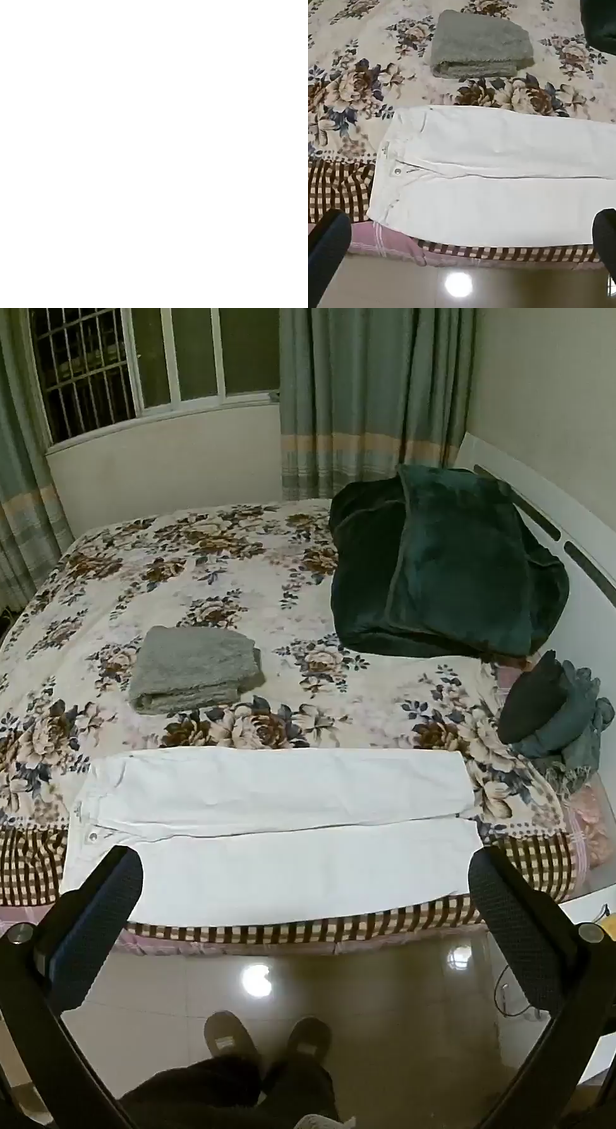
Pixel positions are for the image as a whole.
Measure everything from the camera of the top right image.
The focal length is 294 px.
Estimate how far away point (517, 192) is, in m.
0.685
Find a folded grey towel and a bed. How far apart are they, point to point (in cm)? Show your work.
Folded grey towel: at (479, 43), depth ≈ 84.4 cm
Bed: at (419, 0), depth ≈ 107.2 cm
Offset in the image plane ≈ 33.5 cm
Depth offset = 107.2 − 84.4 = 22.8 cm
Total distance = √(offset in the image plane² + depth offset²) = √(33.5² + 22.8²) = 40.5 cm
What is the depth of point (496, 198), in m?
0.679
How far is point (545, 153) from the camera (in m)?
0.736
